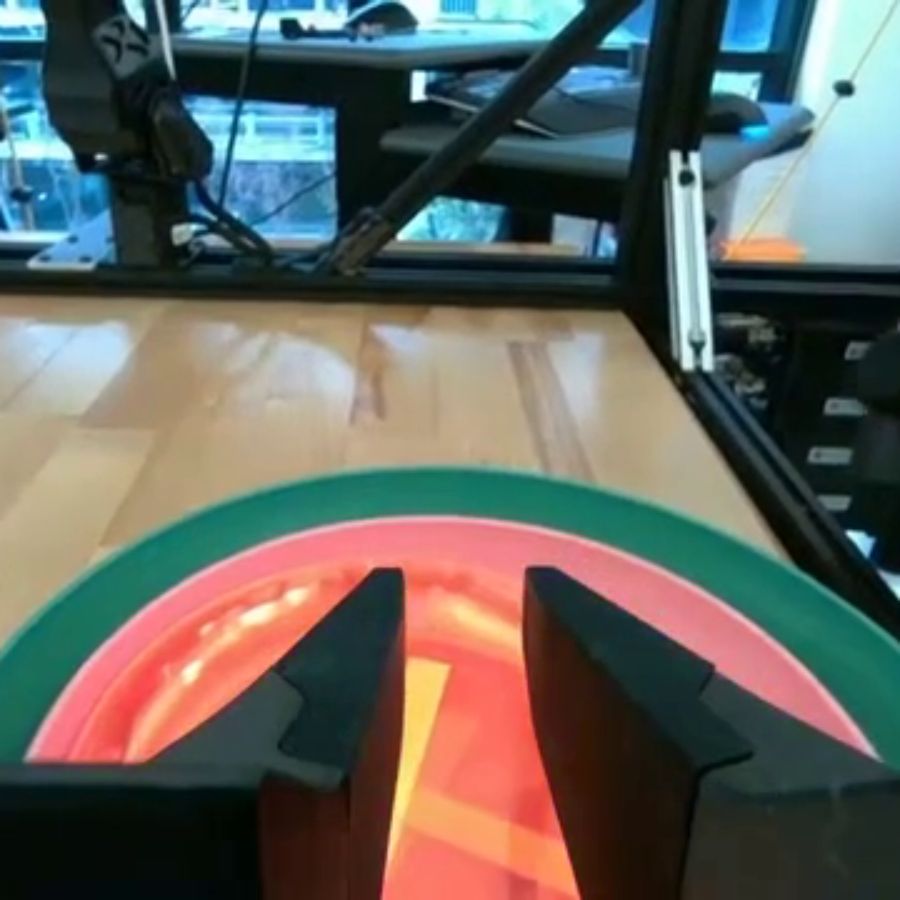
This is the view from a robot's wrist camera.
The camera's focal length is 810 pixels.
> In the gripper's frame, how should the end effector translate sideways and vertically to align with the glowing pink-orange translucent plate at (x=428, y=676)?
To line the gripper up with the glowing pink-orange translucent plate at (x=428, y=676) in its own frame, it should move 0.2 centimetres right and 8.4 centimetres down.
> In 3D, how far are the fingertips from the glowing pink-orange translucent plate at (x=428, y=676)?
The distance from the fingertips to the glowing pink-orange translucent plate at (x=428, y=676) is 13.2 centimetres.
